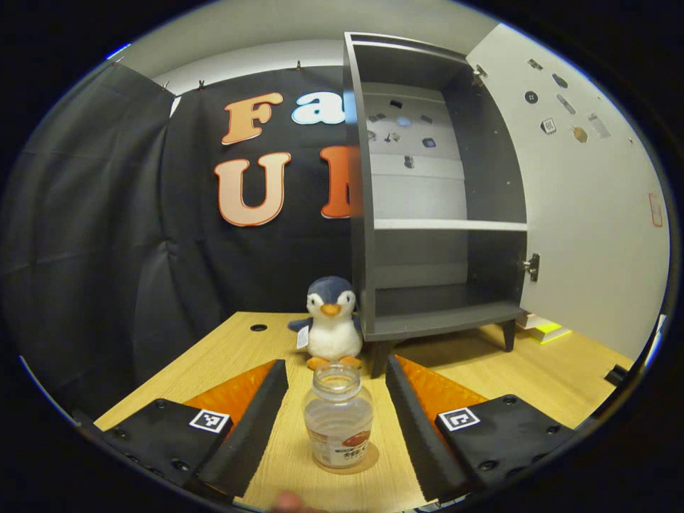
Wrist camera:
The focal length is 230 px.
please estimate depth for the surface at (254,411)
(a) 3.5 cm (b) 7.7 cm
b

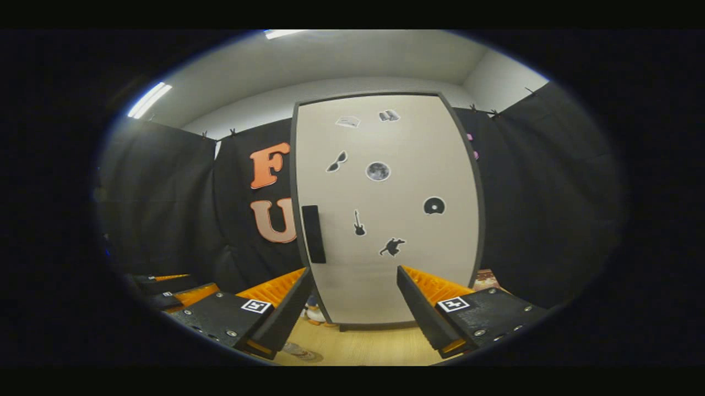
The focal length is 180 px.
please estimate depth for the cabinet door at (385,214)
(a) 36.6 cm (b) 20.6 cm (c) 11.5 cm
a

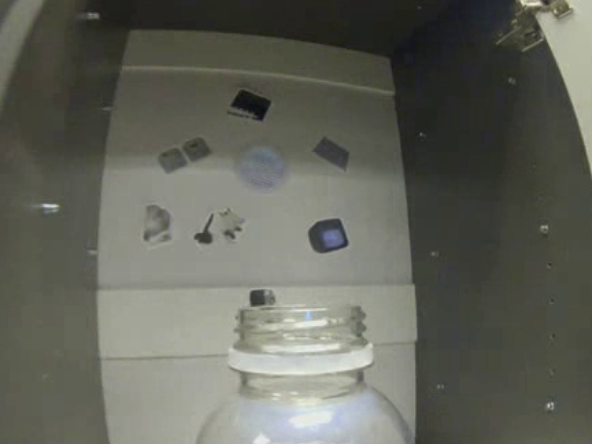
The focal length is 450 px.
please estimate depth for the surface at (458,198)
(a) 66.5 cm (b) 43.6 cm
b

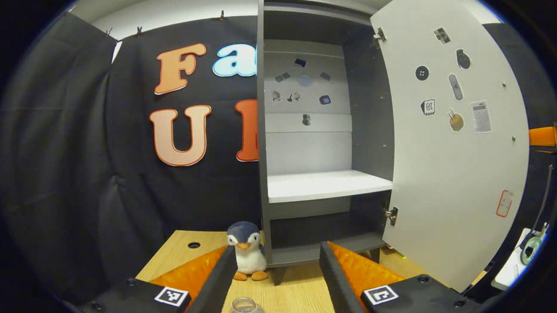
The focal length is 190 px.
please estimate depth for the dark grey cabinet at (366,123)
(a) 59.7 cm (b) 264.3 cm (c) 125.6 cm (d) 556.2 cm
a

